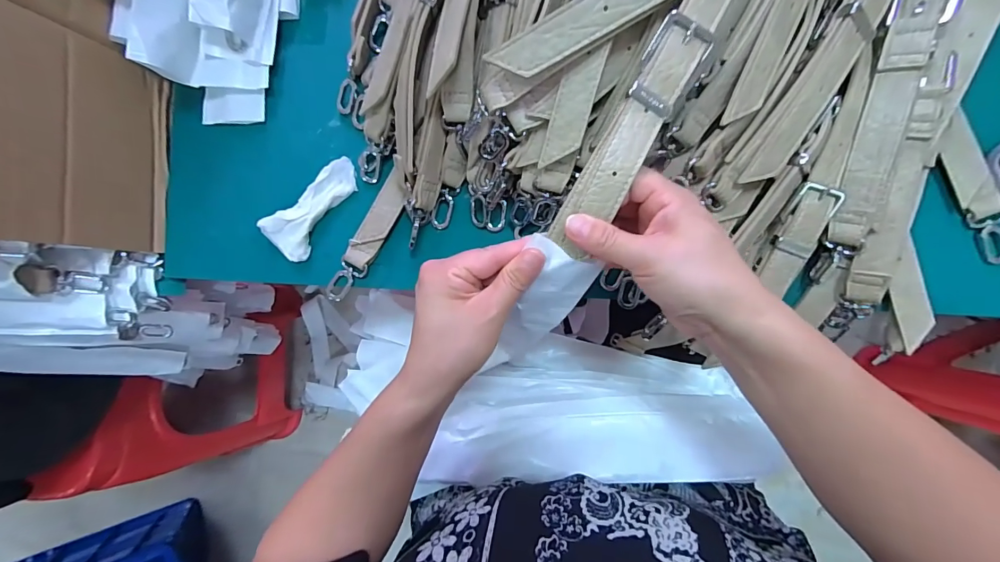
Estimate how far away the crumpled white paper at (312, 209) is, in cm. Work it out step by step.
Edges: (266, 238), (354, 166)
True size ≈ 9.8 cm
Apparent size = sqrt((354 - 266)^2 + (238 - 166)^2) = 114 px
Focal length ≈ 420 px
Depth = focal length * true size / apparent size = 420 * 9.8 / 114 = 36.1 cm
